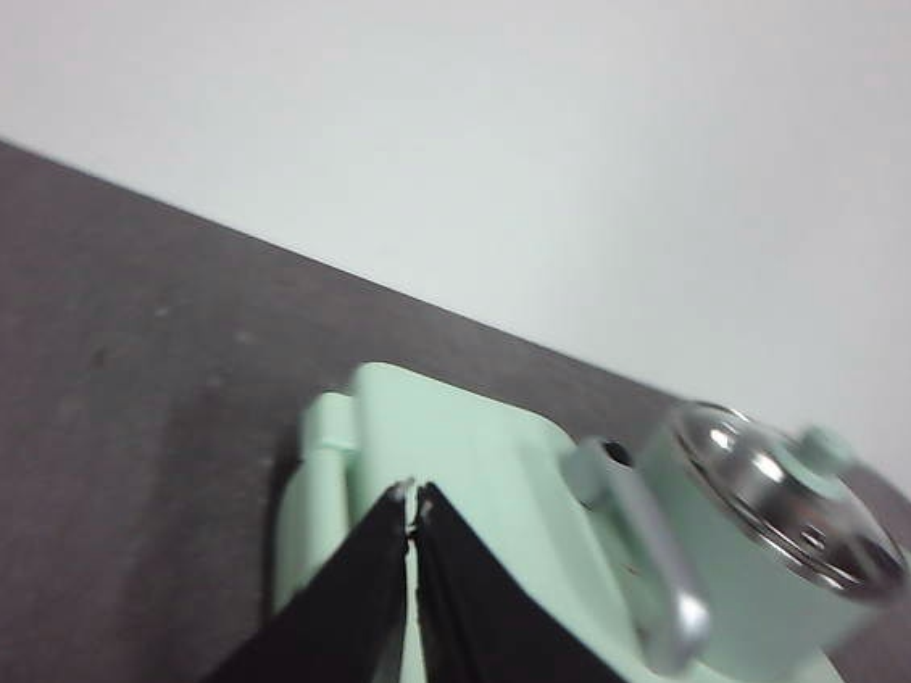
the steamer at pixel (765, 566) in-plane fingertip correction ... right 18.5 cm, down 18.1 cm
